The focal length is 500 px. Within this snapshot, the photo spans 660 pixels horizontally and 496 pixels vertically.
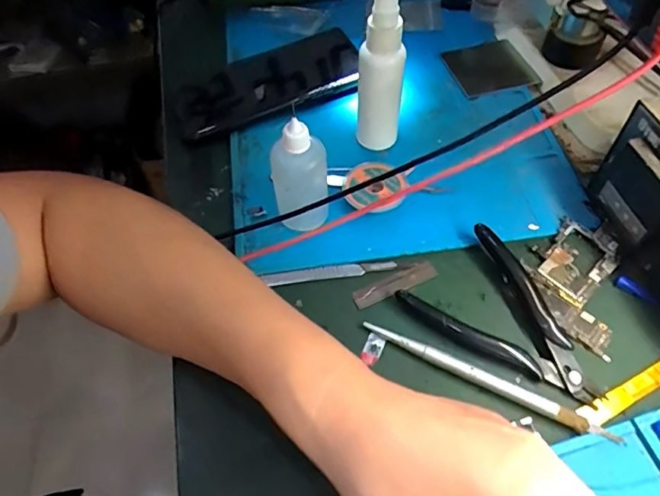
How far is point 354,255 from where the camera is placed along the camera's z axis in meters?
0.325

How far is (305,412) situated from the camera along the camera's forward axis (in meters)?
0.209

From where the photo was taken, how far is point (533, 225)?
33.4 centimetres

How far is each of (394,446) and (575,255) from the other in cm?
19.4

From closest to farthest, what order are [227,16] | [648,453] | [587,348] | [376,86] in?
[648,453] < [587,348] < [376,86] < [227,16]

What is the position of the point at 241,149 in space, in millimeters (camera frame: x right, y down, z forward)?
(-67, -76, 379)

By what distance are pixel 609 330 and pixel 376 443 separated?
0.175 meters

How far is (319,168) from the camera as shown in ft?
0.979

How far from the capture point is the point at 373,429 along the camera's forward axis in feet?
0.659

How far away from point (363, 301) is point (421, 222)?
69mm

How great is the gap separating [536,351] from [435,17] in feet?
1.084

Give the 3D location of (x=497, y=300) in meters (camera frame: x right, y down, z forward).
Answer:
(0.103, 0.032, 0.305)

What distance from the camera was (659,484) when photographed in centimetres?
24.4

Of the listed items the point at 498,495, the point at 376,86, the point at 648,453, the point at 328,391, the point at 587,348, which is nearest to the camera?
the point at 498,495

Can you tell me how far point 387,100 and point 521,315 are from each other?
0.167 m

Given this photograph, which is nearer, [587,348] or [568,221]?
[587,348]

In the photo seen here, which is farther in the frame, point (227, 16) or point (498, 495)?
point (227, 16)

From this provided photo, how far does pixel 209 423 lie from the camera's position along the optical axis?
0.263 metres

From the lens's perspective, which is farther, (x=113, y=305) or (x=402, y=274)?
(x=402, y=274)

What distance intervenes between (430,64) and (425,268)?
0.196 metres

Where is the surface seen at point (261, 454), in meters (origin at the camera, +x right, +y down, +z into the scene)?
(-0.036, 0.107, 0.256)

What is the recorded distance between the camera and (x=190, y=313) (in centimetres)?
24.2

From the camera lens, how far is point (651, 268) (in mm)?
291
